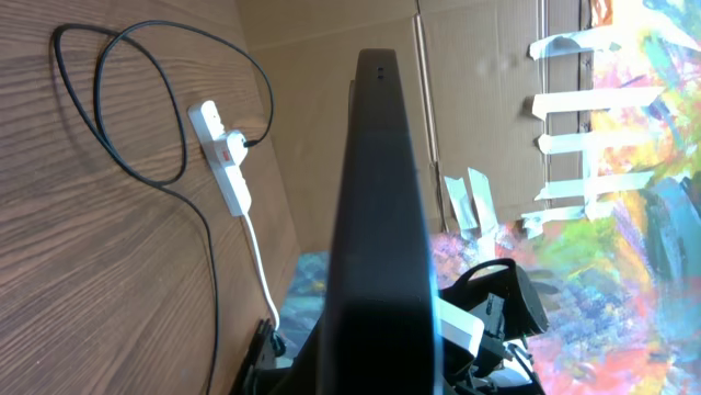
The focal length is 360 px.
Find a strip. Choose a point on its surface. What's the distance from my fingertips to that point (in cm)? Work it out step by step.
Where the fingertips would meet: at (347, 324), depth ≈ 9.5 cm
Strip: at (597, 99), depth ≈ 93.6 cm
Ahead = object depth - fingertip depth = 93.6 - 9.5 = 84.1 cm
Right of the fingertips ≈ 65.4 cm
Down from the fingertips ≈ -29.6 cm
Distance = √(ahead² + right² + down²) = √(84.1² + 65.4² + (-29.6)²) = 110.6 cm
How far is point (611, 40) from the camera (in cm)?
89.0
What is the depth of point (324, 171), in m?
1.017
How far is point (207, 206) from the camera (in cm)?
57.0
